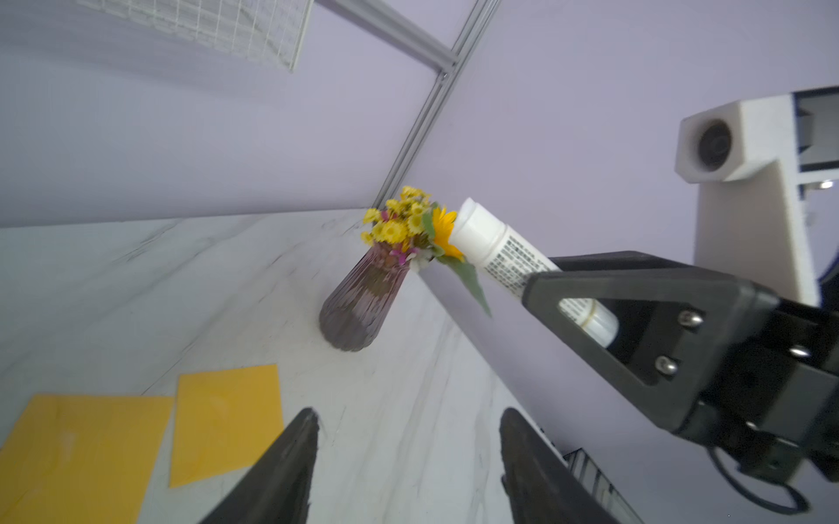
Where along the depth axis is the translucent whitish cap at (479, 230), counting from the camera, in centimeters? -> 14.0 cm
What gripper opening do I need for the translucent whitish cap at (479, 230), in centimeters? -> 2.2 cm
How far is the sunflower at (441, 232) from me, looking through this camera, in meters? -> 0.345 m
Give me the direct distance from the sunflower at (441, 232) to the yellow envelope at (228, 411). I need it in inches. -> 12.7 in
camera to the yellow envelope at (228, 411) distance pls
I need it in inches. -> 13.8 in
